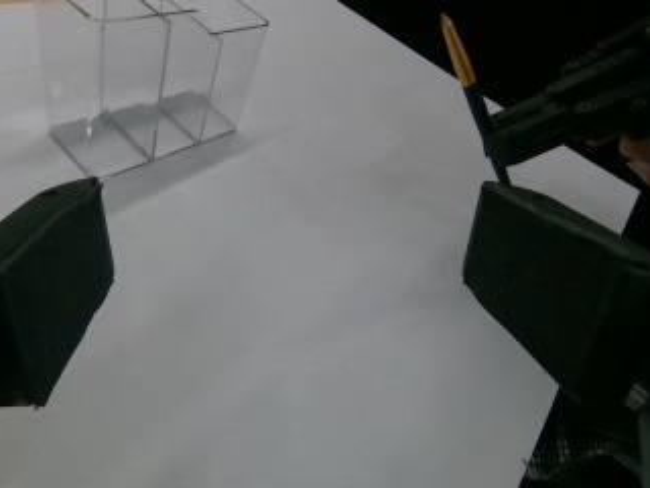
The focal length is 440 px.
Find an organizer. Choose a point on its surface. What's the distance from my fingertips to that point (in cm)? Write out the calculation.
Where the fingertips would meet: at (283, 224), depth ~ 10.8 cm
Organizer: at (151, 59), depth ~ 23.4 cm
Ahead = object depth - fingertip depth = 23.4 - 10.8 = 12.6 cm
Right of the fingertips ~ -6.5 cm
Down from the fingertips ~ -9.3 cm
Total distance = sqrt(ahead**2 + right**2 + down**2) = sqrt(12.6**2 + (-6.5)**2 + (-9.3)**2) = 17.0 cm
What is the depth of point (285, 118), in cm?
38.0
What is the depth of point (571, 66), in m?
0.26
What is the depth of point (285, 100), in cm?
39.9
